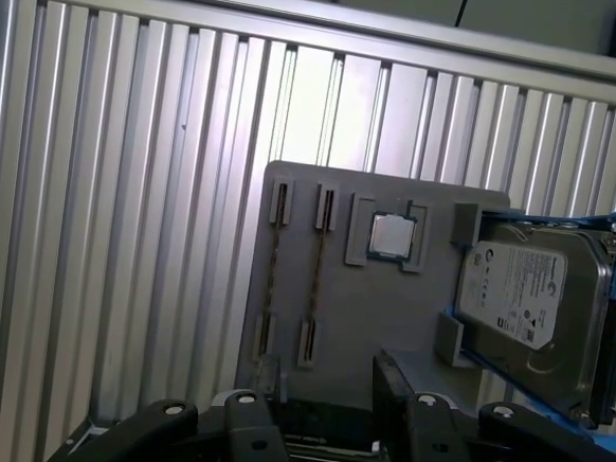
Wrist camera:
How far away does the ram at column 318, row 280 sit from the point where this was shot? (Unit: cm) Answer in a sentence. The distance from the camera to the ram at column 318, row 280 is 34.1 cm.
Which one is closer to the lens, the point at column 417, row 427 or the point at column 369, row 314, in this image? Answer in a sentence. Comparing how far the point at column 417, row 427 and the point at column 369, row 314 are from the camera, the nearer is the point at column 417, row 427.
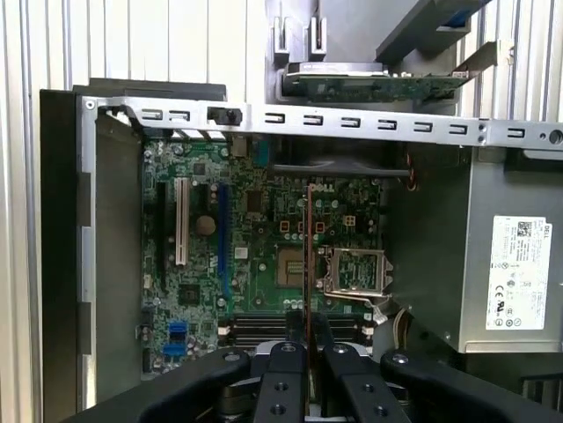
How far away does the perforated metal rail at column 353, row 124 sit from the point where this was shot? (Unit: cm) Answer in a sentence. The distance from the camera to the perforated metal rail at column 353, row 124 is 20.2 cm.
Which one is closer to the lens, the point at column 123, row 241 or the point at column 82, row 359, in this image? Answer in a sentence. Comparing how far the point at column 123, row 241 and the point at column 82, row 359 are from the camera, the nearer is the point at column 82, row 359.
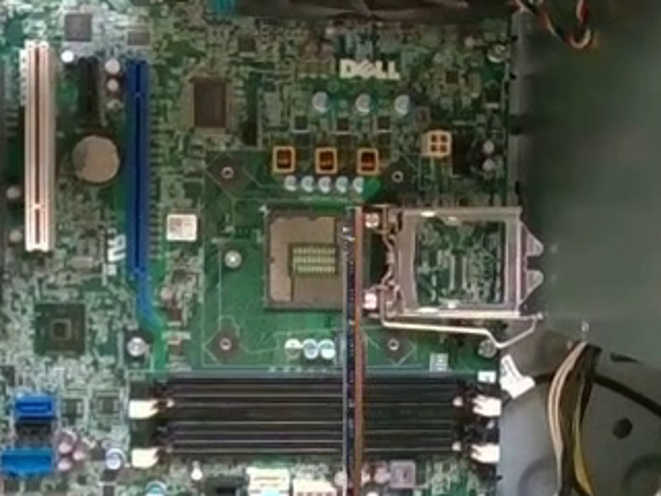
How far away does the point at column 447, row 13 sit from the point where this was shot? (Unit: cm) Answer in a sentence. The distance from the camera to the point at column 447, row 13 is 30.3 cm.
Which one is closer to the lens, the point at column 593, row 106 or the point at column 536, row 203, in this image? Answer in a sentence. Comparing how far the point at column 593, row 106 and the point at column 536, row 203 are from the camera, the nearer is the point at column 593, row 106.
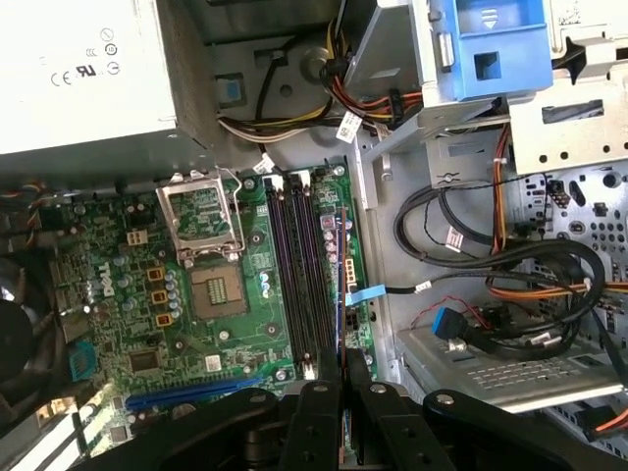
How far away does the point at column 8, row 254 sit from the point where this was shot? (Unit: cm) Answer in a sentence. The distance from the camera to the point at column 8, row 254 is 21.7 cm.
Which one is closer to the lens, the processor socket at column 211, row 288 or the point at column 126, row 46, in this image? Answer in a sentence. Comparing how far the processor socket at column 211, row 288 and the point at column 126, row 46 are from the camera, the nearer is the point at column 126, row 46.
